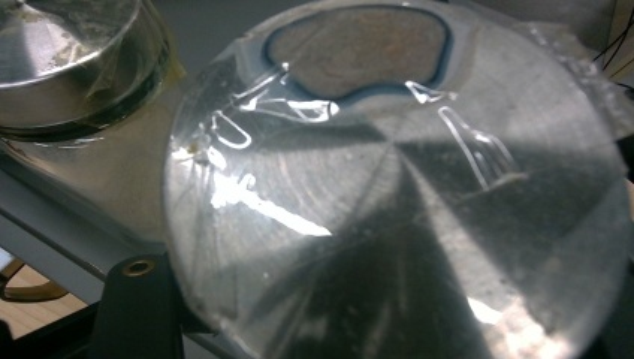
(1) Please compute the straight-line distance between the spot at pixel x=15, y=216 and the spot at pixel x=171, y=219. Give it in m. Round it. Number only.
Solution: 0.13
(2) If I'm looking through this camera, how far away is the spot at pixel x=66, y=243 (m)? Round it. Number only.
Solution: 0.17
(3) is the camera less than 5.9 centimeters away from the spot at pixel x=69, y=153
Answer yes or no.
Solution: no
